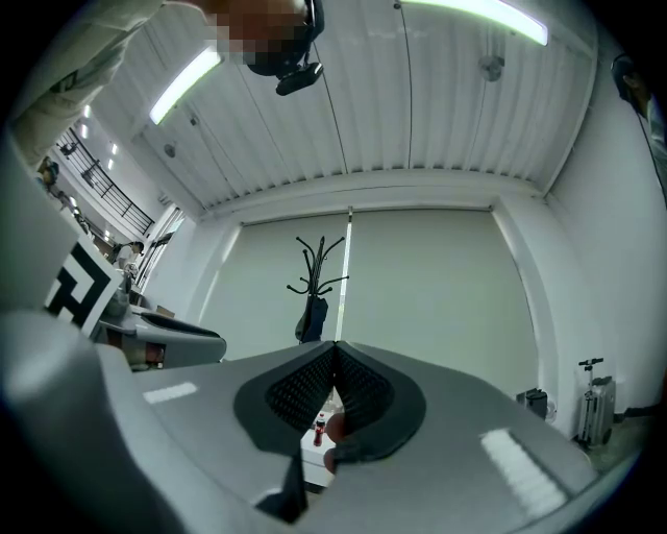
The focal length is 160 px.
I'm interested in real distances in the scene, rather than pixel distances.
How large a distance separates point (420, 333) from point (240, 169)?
8.874 ft

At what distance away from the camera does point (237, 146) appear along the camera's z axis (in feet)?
4.753

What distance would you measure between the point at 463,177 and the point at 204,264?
3286mm

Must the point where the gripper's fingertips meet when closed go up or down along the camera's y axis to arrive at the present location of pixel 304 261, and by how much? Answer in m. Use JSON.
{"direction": "up", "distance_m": 0.064}

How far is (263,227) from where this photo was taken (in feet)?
6.819

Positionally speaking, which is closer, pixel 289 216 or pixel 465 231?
pixel 465 231

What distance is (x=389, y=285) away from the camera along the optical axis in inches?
49.50

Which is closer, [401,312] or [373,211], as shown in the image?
[401,312]

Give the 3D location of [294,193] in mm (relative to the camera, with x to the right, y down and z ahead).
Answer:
(-519, -864, 1843)

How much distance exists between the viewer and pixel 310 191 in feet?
5.891

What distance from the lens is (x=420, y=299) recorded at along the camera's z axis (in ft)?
3.706

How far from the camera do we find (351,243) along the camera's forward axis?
156.7 centimetres

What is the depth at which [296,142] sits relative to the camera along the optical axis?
4.718 feet

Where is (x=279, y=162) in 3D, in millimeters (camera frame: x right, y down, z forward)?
(-681, -1219, 1663)

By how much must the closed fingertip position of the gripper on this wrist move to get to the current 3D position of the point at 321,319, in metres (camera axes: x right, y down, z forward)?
(-0.060, 0.214, 0.598)

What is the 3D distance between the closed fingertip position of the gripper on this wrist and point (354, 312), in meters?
1.166

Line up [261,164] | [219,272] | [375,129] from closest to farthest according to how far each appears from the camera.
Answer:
[375,129] < [261,164] < [219,272]

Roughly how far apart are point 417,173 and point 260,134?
5.881ft

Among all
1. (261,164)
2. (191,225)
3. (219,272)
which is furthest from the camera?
(191,225)

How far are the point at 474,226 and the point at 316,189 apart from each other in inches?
71.94

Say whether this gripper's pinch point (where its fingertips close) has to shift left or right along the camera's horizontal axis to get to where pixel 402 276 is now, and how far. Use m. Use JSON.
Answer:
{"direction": "right", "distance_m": 0.573}

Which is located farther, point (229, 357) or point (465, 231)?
point (465, 231)

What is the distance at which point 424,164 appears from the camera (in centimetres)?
145.9

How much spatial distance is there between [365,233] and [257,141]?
1613 mm

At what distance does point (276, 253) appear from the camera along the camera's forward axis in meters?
1.737

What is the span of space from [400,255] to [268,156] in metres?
1.864

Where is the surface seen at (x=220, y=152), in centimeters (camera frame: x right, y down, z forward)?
(-148.4, -141.0, 150.1)
